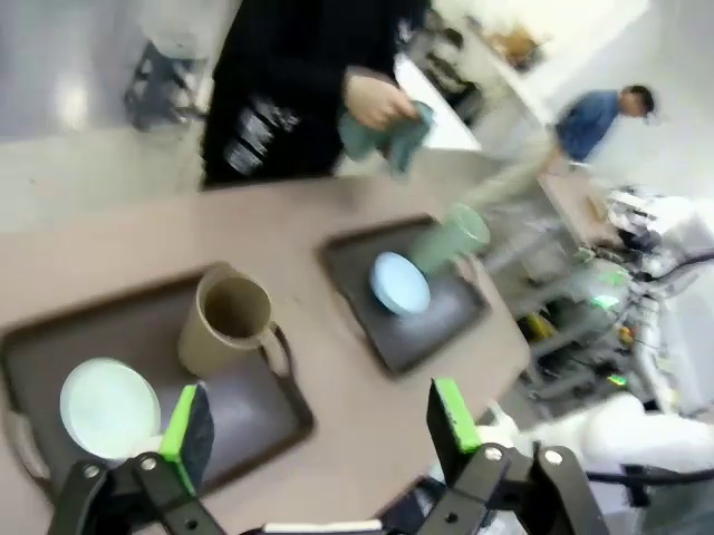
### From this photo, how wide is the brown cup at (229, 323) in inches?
3

